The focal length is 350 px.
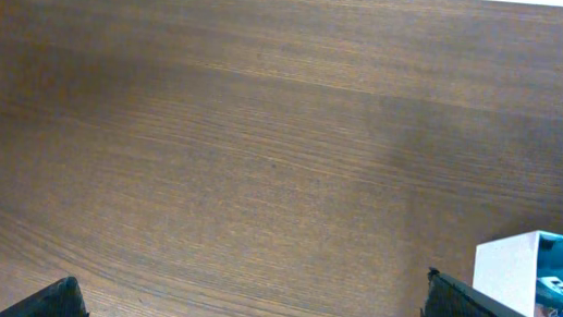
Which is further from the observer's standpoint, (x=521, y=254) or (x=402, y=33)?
(x=402, y=33)

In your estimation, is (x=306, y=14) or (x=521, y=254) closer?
(x=521, y=254)

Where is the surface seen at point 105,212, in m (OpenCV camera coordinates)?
(-0.198, 0.061, 0.381)

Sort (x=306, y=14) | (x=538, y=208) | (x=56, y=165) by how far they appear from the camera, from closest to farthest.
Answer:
(x=538, y=208) < (x=56, y=165) < (x=306, y=14)

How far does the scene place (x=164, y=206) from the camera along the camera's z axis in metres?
0.38

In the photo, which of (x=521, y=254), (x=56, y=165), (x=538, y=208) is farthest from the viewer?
(x=56, y=165)

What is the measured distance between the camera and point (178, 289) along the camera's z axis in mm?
347

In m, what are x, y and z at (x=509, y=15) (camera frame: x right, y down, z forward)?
(0.264, -0.166, 0.432)

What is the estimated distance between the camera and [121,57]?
45.7 centimetres

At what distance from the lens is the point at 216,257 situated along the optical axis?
0.36m

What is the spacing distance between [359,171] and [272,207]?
99 mm

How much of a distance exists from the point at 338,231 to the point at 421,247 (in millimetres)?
80

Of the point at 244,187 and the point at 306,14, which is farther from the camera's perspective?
the point at 306,14

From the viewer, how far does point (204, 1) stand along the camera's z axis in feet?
1.57

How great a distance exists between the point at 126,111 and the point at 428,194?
14.04 inches

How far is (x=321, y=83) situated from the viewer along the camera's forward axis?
0.42m

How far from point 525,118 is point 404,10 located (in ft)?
0.60

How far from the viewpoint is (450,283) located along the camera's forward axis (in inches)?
3.41

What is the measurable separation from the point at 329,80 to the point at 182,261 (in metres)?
0.26

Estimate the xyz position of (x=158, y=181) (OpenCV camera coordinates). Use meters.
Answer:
(-0.139, 0.026, 0.390)

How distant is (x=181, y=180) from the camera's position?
15.31 inches

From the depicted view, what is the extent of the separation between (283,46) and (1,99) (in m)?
0.38

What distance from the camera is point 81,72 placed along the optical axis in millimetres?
453
